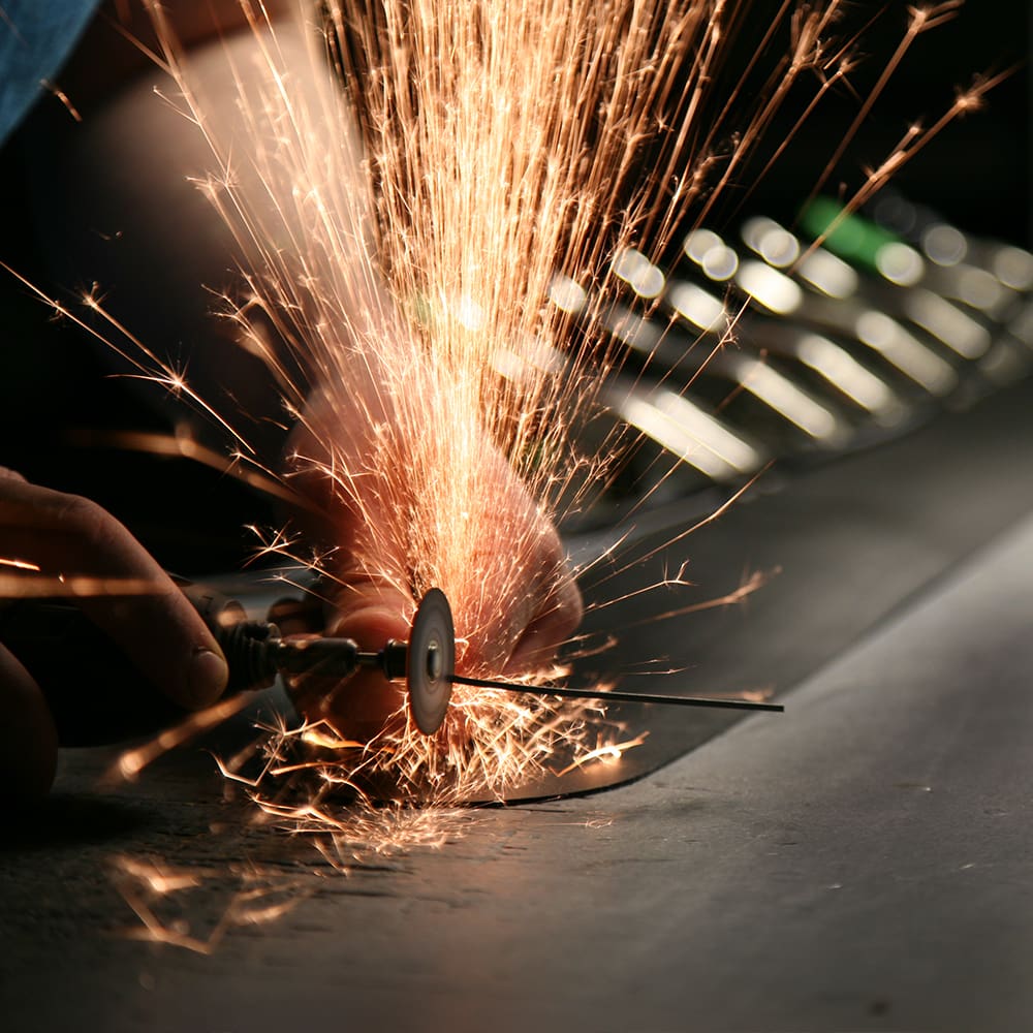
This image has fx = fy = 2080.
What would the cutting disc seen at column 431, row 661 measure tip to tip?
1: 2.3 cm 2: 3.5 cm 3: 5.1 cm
1
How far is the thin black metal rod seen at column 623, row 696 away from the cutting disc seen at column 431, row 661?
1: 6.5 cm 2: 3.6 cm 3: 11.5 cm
2
